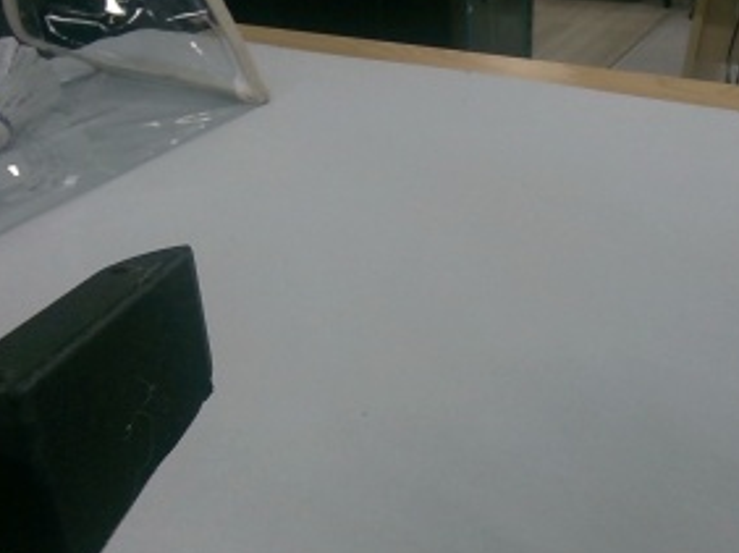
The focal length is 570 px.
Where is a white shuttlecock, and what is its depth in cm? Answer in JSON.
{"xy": [6, 79], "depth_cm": 39.4}
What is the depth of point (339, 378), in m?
0.214
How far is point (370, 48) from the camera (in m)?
0.568
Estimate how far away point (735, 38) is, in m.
1.314
